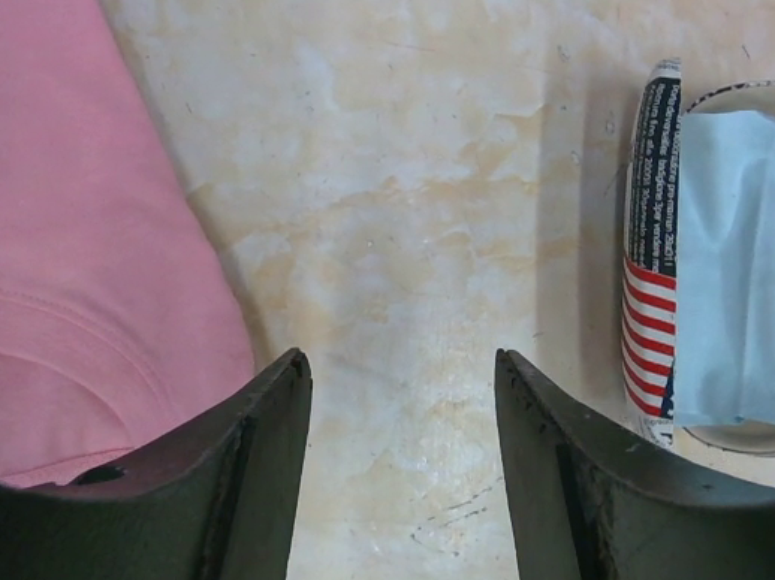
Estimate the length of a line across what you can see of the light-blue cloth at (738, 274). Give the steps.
Real size ≈ 13.2 cm
Edges: (735, 423), (743, 111)
Apparent size = √((743 - 735)² + (423 - 111)²) = 312 px
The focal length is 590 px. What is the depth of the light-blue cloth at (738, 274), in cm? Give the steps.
Depth = focal length · real size / apparent size = 590 · 13.2 / 312 = 25.0 cm
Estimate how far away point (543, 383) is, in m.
0.121
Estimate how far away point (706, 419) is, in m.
0.257
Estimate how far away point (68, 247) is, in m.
0.186
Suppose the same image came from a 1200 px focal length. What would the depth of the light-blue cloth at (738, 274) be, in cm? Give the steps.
Depth = focal length · real size / apparent size = 1200 · 13.2 / 312 = 50.8 cm
